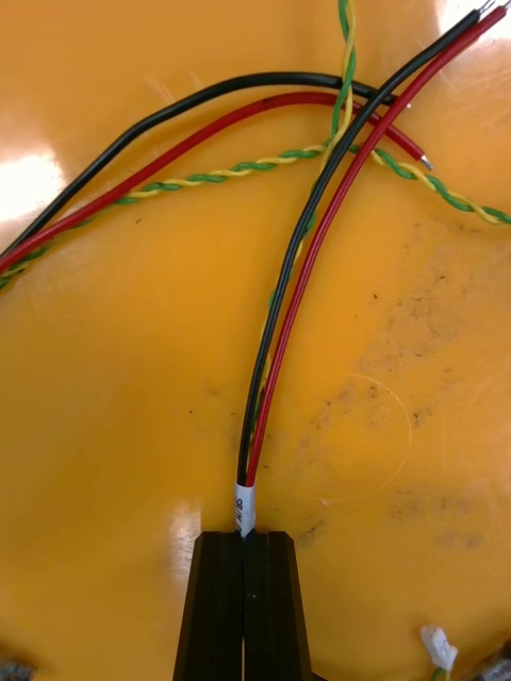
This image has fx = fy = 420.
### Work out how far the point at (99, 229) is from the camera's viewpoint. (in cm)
8.3 cm

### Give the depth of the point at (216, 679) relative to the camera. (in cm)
7.0 cm

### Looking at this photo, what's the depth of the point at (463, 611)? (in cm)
10.6 cm

